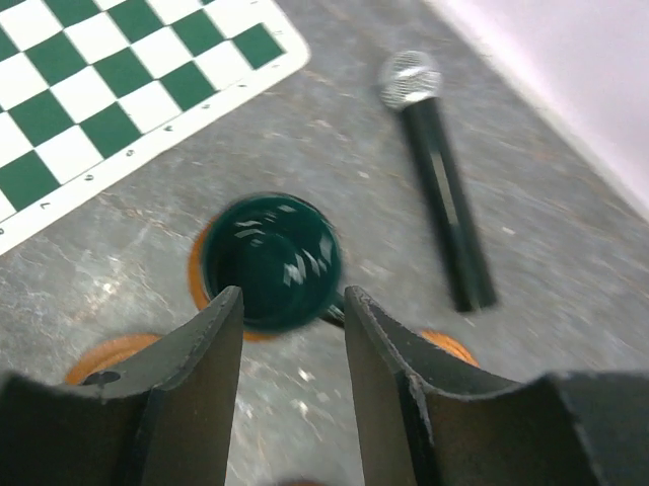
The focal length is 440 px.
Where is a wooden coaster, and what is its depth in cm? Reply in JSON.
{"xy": [101, 353], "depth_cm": 31.2}
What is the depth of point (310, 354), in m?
0.353
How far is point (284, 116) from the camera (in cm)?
38.3
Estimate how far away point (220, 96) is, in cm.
37.4
